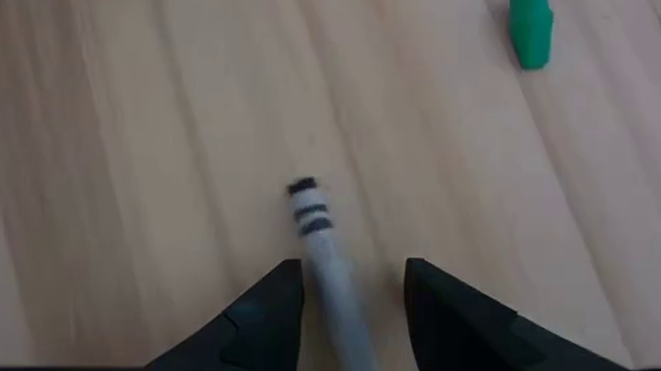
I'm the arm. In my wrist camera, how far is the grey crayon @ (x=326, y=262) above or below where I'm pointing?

Around 0.4 cm up, I think.

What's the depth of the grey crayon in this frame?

Depth: 10.8 cm.

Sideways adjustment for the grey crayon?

I'd say 0.7 cm left.

